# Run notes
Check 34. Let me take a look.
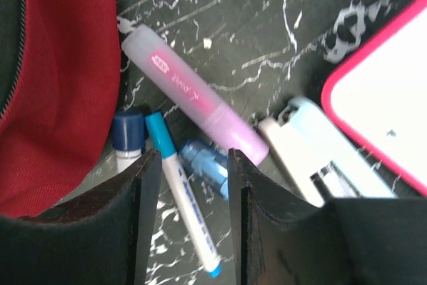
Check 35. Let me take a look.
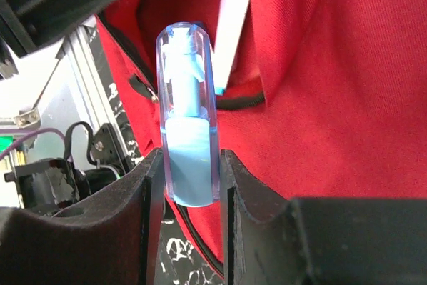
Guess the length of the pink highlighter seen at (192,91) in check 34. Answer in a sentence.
At full length, the pink highlighter seen at (192,91) in check 34 measures close to 118 millimeters.
